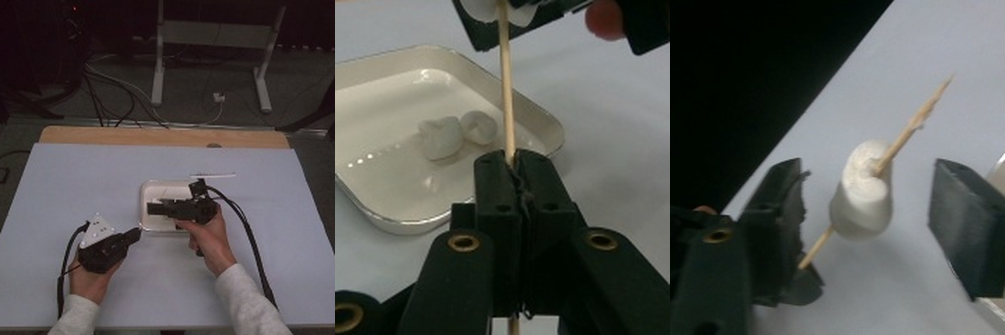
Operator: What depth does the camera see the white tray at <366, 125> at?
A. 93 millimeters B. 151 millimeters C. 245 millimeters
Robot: C.
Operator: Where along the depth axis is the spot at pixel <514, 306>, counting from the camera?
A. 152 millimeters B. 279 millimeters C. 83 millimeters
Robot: C.
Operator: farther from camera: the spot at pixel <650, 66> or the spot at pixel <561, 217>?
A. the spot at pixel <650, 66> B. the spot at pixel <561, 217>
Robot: A.
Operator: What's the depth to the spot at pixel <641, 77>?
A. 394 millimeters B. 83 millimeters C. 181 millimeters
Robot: A.
